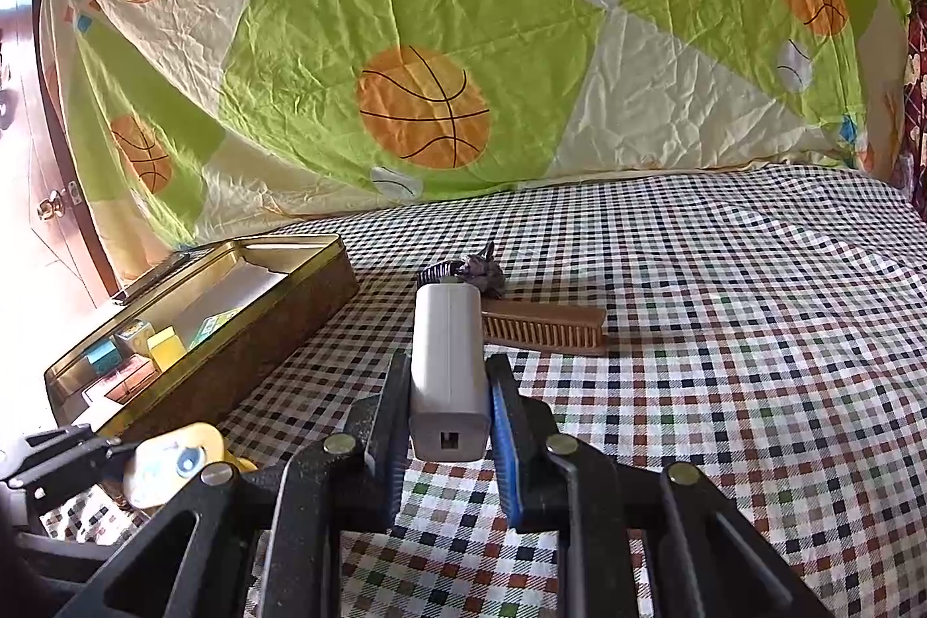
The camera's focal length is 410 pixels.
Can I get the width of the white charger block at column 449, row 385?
0.8 inches
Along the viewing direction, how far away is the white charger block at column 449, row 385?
4.0 inches
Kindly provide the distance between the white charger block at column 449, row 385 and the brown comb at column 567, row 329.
5.2 inches
